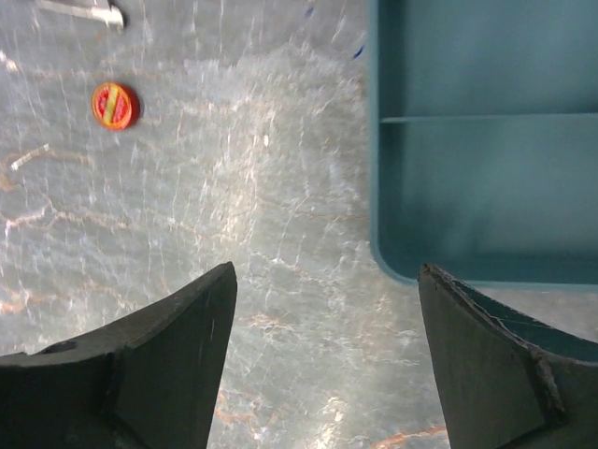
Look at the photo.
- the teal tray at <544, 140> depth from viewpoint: 18.5 cm.
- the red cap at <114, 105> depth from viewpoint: 23.3 cm.
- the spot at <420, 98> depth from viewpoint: 19.5 cm.
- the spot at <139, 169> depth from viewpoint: 24.6 cm.
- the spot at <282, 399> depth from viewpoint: 26.0 cm.
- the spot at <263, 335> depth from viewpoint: 25.2 cm.
